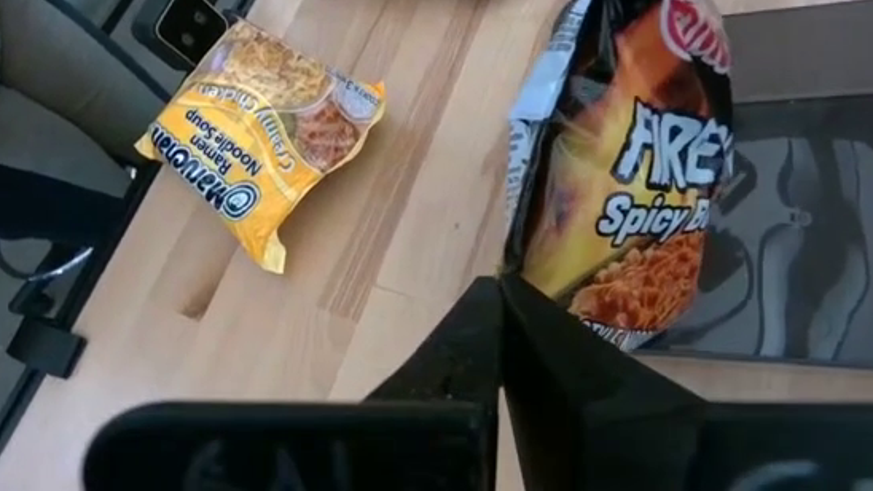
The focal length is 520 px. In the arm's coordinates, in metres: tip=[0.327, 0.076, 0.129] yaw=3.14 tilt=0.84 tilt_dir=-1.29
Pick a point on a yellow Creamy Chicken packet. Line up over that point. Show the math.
Yellow Creamy Chicken packet: pixel (266, 121)
Going straight down, the gripper lands at: (559, 373)
Gap right in the image ~ -0.145 m
Gap up in the image ~ 0.137 m
Image right, in the arm's axes = (cos(yaw), sin(yaw)) = (cos(3.14), sin(3.14)) = (-1.000, 0.002)
Image up, in the arm's axes = (-sin(yaw), cos(yaw)) = (-0.002, -1.000)
Move = gap right * image right + gap up * image up = -0.145 * (-1.000, 0.002) + 0.137 * (-0.002, -1.000) = (0.145, -0.137) m
Target = tip + move = (0.327, 0.076) + (0.145, -0.137) = (0.472, -0.061) m
Distance to move = sqrt(0.145**2 + (-0.137)**2) = 0.199 m
Already lined up (within 0.02 m)? 0.199 >= 0.02, so no
